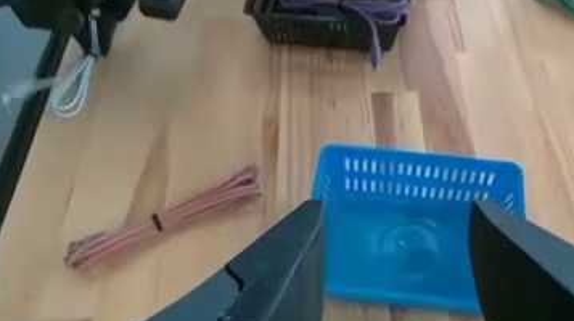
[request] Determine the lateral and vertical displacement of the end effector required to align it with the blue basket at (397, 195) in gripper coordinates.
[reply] right: 2cm / down: 15cm
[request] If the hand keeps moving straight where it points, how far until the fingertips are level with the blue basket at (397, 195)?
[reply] 29cm
